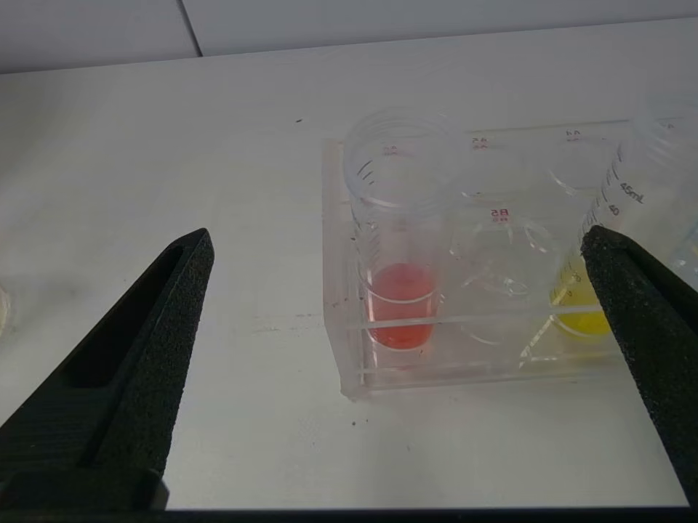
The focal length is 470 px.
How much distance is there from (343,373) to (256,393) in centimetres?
4.1

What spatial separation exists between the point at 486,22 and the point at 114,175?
0.909 ft

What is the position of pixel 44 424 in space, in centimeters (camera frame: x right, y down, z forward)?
(-4.4, 2.4, 6.9)

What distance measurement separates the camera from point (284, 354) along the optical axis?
223 mm

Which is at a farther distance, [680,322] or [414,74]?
[414,74]

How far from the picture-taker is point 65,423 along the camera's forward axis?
0.069 m

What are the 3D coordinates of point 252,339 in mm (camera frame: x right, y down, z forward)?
(-46, 38, 229)

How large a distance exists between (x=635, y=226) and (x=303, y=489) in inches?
6.17

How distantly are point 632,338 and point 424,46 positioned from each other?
0.978 ft

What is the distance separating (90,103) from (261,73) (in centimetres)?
12.2

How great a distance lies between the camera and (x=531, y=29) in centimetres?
34.1

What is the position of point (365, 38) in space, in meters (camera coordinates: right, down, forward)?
(0.012, -0.165, 0.345)

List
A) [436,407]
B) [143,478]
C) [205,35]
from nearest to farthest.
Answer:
1. [143,478]
2. [436,407]
3. [205,35]

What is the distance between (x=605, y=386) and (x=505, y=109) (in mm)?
182

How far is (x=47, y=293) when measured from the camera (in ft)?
0.829

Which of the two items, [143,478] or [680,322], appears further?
[680,322]

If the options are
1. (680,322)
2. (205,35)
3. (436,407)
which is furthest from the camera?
(205,35)

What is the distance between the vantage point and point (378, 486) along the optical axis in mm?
190

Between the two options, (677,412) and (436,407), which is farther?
(436,407)

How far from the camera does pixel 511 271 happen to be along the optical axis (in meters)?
0.236

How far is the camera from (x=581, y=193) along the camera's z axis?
25.7 centimetres

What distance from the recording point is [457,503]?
0.605 ft

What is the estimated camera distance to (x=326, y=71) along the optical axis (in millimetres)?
332
